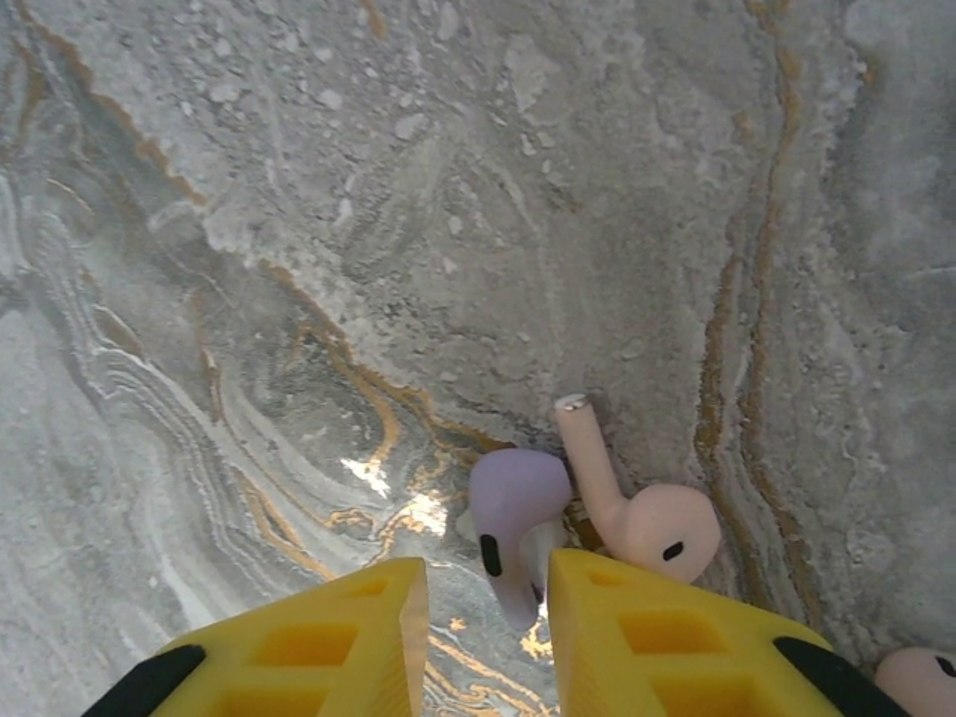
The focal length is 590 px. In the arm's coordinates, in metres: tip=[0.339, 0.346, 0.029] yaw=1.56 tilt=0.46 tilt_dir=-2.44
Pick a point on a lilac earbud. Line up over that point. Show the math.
Lilac earbud: pixel (510, 516)
Where the gripper would land: (486, 580)
Gap right in the picture ~ 0.005 m
Gap up in the picture ~ 0.011 m
Picture right, in the arm's axes = (cos(yaw), sin(yaw)) = (cos(1.56), sin(1.56)) = (0.011, 1.000)
Picture up, in the arm's axes = (-sin(yaw), cos(yaw)) = (-1.000, 0.011)
Move = gap right * picture right + gap up * picture up = 0.005 * (0.011, 1.000) + 0.011 * (-1.000, 0.011) = (-0.011, 0.005) m
Goal = tip + move = (0.339, 0.346) + (-0.011, 0.005) = (0.328, 0.351) m
Distance to move = sqrt((-0.011)**2 + 0.005**2) = 0.012 m
Already lined up (within 0.02 m)? 0.012 < 0.02, so yes
